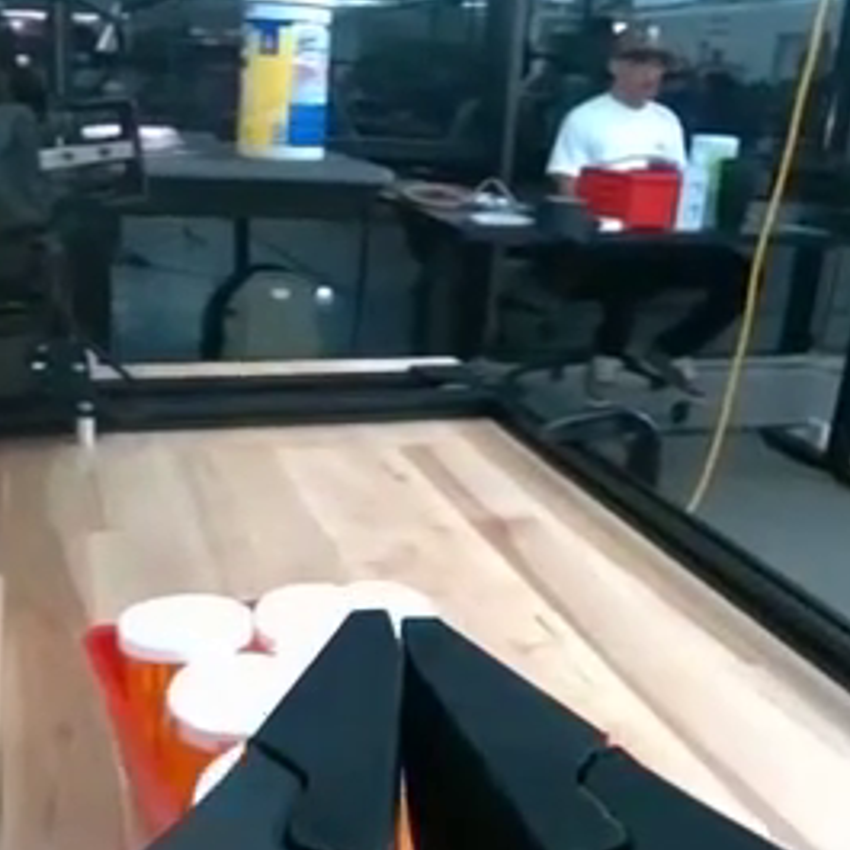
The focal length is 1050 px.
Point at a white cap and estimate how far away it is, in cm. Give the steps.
Pixel: (174, 630)
Endpoints: (120, 628), (251, 628)
Span in the image = 251 - 120 = 131 px
Real span ≈ 4.4 cm
Depth = focal length · real span / span in the image = 1050 · 4.4 / 131 = 35.3 cm
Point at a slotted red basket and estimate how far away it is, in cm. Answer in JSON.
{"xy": [123, 723], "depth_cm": 33.3}
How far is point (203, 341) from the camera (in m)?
3.615
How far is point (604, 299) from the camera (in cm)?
301.2
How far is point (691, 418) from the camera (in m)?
3.546
